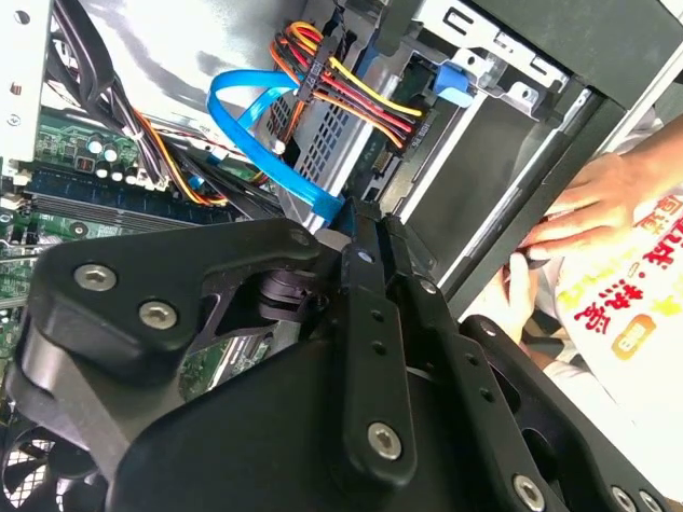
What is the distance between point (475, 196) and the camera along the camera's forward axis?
0.794 feet

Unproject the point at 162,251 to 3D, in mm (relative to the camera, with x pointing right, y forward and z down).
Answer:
(-35, 82, -1)

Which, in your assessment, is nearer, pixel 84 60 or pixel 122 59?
pixel 84 60

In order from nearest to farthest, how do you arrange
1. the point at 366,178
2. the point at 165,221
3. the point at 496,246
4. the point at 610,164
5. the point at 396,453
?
1. the point at 396,453
2. the point at 366,178
3. the point at 496,246
4. the point at 165,221
5. the point at 610,164

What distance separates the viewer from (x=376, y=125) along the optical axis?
175 millimetres

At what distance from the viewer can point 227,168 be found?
27.6cm

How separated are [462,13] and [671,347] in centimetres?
63.5

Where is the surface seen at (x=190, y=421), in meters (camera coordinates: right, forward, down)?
(-0.021, 0.060, 0.024)

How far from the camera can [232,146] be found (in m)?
0.250

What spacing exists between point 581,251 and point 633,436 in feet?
1.284

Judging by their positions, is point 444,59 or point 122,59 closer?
point 444,59

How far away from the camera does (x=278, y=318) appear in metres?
0.109

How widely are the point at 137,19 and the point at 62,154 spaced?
97mm

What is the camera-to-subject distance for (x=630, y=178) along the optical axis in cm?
45.1

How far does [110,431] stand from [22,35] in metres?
0.114

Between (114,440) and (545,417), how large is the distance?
0.087 metres

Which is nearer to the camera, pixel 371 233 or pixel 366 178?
pixel 371 233

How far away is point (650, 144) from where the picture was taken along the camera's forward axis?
1.618 feet

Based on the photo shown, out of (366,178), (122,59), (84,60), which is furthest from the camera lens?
(122,59)

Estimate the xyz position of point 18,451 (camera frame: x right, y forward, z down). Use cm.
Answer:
(-24.0, 31.4, 14.5)

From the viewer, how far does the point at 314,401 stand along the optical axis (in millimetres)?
73

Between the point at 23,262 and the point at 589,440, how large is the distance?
1.173 ft

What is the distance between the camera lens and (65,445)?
32.3 centimetres
